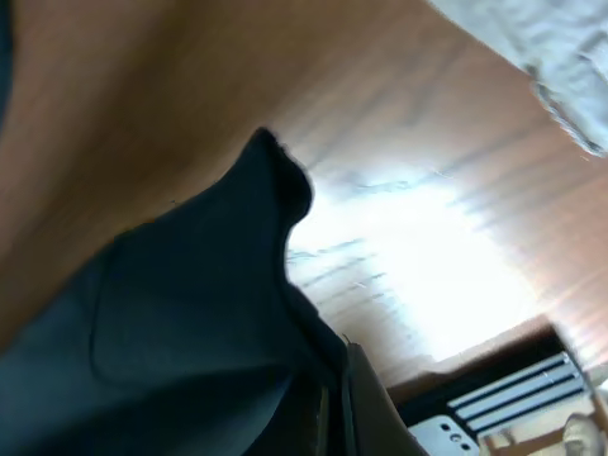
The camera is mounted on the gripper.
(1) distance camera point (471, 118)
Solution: 227 millimeters
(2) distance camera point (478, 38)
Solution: 203 millimeters
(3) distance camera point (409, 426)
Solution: 342 millimeters
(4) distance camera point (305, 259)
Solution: 286 millimeters
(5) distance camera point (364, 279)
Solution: 292 millimeters
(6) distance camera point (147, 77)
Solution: 231 millimeters
